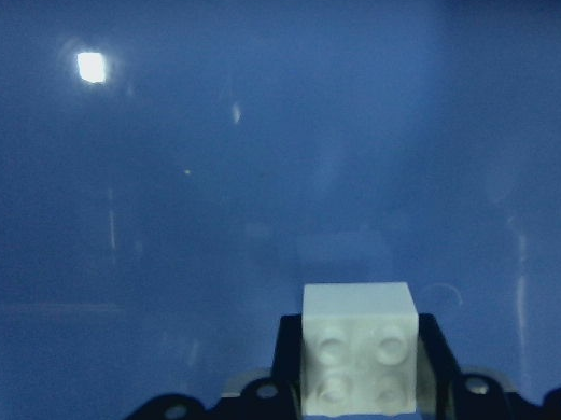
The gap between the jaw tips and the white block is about 1 inch.
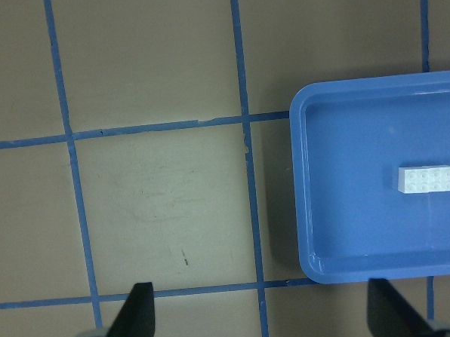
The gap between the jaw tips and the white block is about 15 inches.
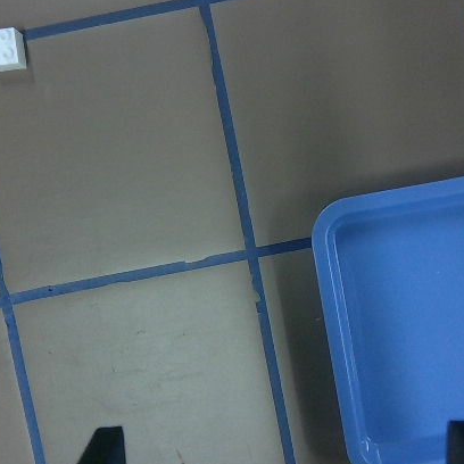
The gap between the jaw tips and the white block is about 18 inches.
